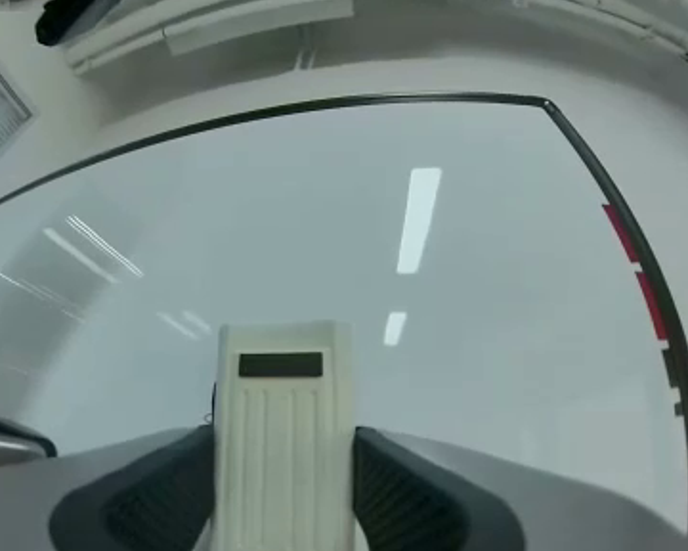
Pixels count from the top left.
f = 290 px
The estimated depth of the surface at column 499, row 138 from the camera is 0.26 meters.
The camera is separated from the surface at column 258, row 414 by 0.09 meters.
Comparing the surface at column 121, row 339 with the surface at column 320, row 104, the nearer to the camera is the surface at column 121, row 339.
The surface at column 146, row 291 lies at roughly 0.20 meters from the camera.
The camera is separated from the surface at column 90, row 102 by 1.04 meters.
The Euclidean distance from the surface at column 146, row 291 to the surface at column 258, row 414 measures 0.18 meters.
